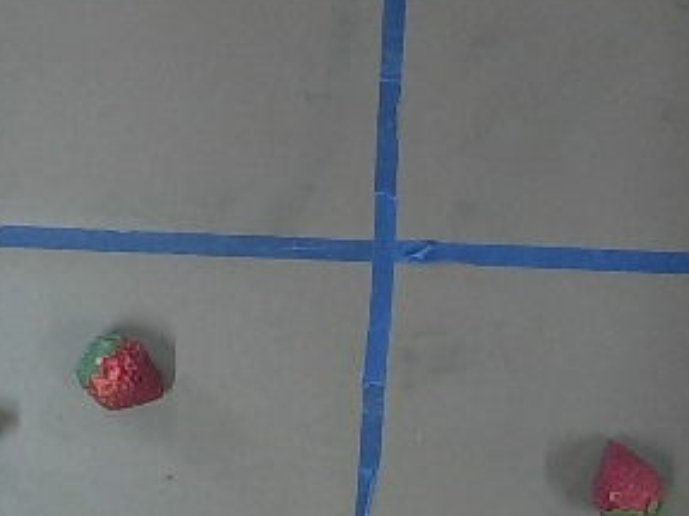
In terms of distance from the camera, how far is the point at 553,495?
520 mm

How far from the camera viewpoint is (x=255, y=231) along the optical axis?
50.1cm

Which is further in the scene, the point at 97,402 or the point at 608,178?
the point at 608,178

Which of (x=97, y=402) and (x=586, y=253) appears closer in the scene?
(x=97, y=402)

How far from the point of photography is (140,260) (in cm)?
49.8

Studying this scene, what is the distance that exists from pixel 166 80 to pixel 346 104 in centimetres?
8.1

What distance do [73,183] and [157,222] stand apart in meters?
0.041

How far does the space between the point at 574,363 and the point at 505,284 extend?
0.160 ft

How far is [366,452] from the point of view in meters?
0.512

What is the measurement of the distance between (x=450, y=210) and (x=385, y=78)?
0.215 feet

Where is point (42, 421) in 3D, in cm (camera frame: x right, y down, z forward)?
(-13.8, 7.5, 49.9)

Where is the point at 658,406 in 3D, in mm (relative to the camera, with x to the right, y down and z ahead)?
(144, 68, 522)

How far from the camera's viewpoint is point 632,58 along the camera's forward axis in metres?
0.509

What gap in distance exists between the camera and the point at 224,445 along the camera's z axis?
506 millimetres

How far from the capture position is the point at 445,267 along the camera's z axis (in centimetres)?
50.9

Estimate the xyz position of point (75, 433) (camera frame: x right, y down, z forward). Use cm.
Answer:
(-12.3, 8.0, 50.1)

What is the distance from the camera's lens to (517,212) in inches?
20.09

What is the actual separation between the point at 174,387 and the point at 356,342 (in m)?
0.086

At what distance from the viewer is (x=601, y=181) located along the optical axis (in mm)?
512

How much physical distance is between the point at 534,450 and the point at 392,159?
149 millimetres
